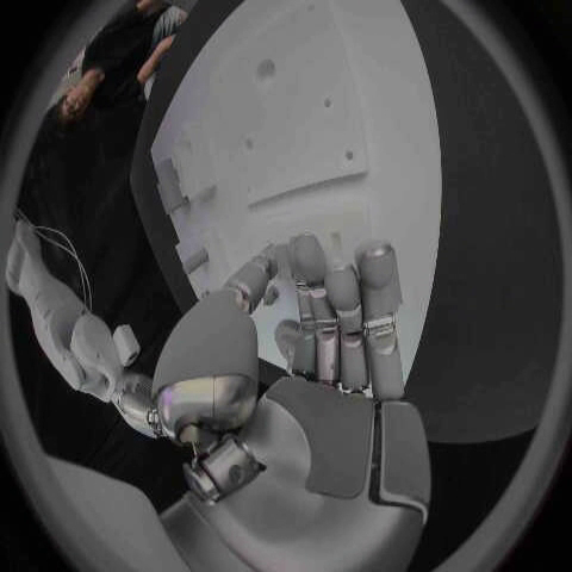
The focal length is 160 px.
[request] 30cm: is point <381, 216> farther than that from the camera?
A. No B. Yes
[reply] A.
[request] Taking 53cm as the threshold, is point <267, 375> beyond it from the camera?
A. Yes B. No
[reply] B.
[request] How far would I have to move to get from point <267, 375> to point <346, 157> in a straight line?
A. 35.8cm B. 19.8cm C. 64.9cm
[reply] A.
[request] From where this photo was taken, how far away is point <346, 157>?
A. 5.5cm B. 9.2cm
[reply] B.
